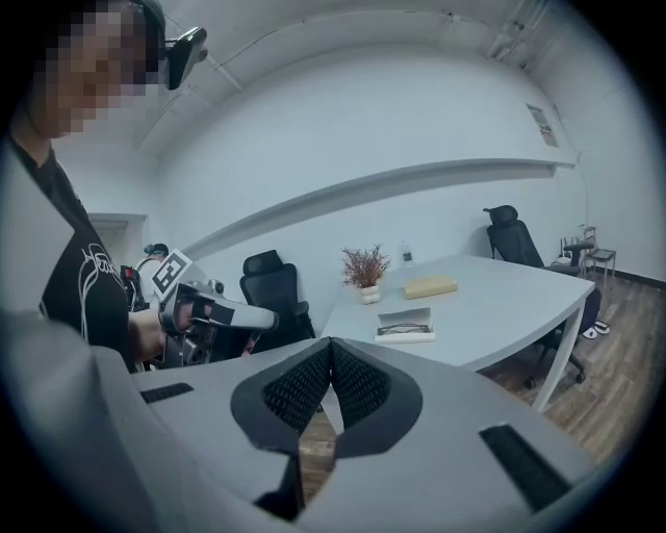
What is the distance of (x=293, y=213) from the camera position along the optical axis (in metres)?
1.321

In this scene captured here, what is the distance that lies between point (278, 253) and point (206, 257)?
99.9 centimetres

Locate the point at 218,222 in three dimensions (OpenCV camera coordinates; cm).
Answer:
(-112.1, -38.0, 130.5)

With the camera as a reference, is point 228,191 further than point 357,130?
Yes

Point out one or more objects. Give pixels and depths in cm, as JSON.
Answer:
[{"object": "case", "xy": [405, 326], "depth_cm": 41.6}]

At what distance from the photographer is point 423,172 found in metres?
1.099

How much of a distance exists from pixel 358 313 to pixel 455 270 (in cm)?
67.4

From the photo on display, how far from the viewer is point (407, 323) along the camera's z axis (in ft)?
1.450

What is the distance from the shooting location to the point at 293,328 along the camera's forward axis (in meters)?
1.253

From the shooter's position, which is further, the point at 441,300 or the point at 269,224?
the point at 269,224

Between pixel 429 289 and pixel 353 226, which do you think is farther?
pixel 353 226

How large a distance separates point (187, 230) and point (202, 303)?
6.520 feet

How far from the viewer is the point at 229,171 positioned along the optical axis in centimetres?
122.4

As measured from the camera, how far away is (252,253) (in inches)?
56.44

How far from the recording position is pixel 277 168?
3.763 feet

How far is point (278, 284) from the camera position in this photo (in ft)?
4.262

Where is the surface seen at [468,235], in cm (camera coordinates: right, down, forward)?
(117.4, -22.1, 110.1)

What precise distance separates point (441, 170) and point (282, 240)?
1.531m
